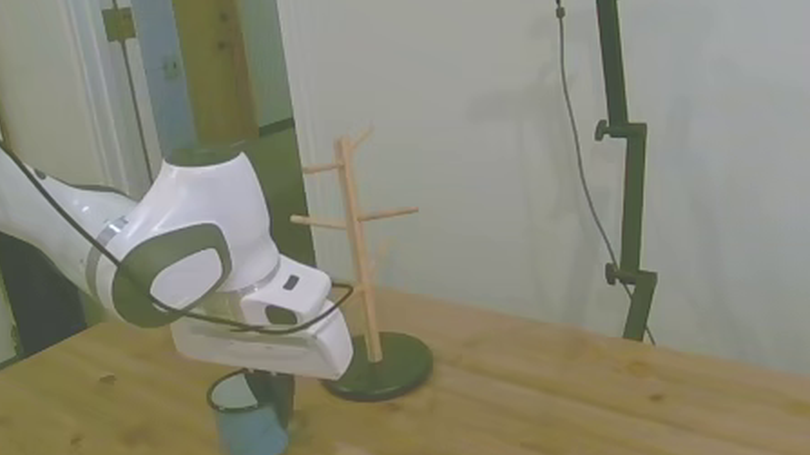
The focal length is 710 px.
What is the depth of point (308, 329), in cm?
68.4
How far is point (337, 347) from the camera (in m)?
0.701
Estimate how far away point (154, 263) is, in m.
0.586
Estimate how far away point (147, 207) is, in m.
0.617
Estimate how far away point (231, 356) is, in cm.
75.9
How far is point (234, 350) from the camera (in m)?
0.752
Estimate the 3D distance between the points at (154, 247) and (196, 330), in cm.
20.2
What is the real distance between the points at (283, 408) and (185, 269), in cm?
26.2
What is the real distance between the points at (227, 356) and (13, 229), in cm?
26.0
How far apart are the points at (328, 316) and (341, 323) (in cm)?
2.0
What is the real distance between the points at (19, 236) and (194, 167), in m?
0.171
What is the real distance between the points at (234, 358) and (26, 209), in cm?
26.8
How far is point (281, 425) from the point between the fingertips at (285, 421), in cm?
1.3
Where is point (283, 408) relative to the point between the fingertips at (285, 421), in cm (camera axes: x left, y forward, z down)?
0.0, -2.8, -2.4
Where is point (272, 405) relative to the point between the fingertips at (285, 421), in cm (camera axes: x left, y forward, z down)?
1.2, -2.5, -2.7
